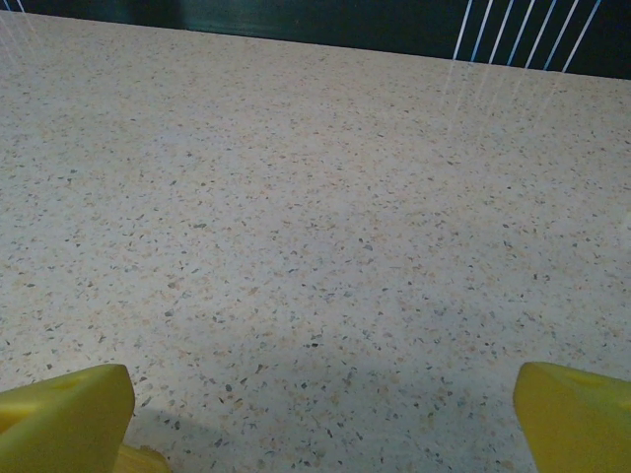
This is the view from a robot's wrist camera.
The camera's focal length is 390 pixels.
The depth of the point at x=316, y=65 is 38.3 centimeters.
From the lens, the point at x=528, y=141 is about 30.6 centimeters away.
The point at x=528, y=141 and the point at x=76, y=369 are 33.8 centimeters apart.
The distance between the lens and the point at x=224, y=42 is 41.4 centimeters.
